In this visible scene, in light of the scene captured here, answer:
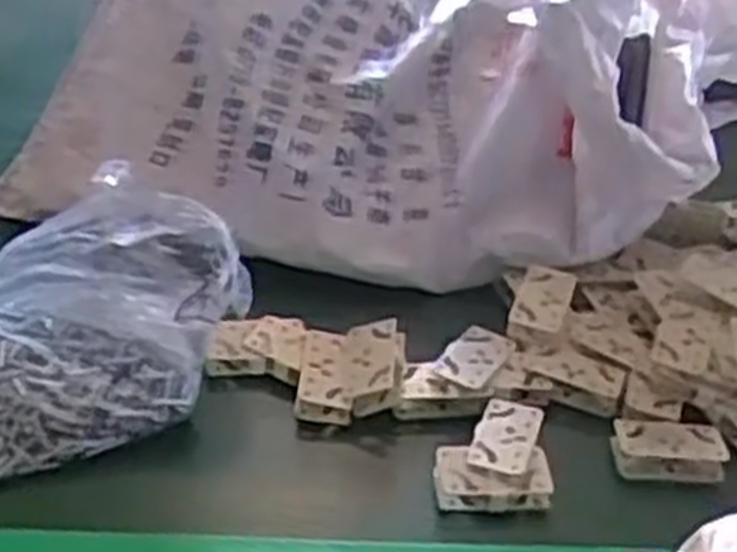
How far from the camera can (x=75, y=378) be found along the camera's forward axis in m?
0.84

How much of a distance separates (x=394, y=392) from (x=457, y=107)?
1.221 feet

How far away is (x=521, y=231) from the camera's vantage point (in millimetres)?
1018

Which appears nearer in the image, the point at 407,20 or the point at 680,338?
the point at 680,338

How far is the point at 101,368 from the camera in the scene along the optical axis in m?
0.85

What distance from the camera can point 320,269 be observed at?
101.0 cm

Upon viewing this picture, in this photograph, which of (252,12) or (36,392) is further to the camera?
(252,12)

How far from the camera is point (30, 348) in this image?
2.831 feet

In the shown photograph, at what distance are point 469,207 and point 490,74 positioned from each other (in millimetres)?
185

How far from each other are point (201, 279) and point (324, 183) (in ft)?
0.66

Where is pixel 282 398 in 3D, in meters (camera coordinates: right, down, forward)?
(-0.067, 0.096, 0.900)

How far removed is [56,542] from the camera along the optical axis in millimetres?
739

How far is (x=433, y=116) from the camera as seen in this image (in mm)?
1118

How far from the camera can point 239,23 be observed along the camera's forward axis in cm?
106.7

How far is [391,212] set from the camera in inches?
40.34

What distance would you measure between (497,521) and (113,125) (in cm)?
54.4

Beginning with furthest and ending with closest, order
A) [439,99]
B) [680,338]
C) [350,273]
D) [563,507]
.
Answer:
1. [439,99]
2. [350,273]
3. [680,338]
4. [563,507]

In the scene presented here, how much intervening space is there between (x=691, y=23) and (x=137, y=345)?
0.73 metres

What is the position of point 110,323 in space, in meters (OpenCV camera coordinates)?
(-0.198, 0.036, 0.876)

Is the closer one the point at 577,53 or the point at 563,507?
the point at 563,507

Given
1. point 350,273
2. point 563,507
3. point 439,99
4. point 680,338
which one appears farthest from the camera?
point 439,99

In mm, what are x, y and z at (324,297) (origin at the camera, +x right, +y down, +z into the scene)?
(-38, 19, 1000)

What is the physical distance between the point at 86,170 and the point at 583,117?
455 millimetres
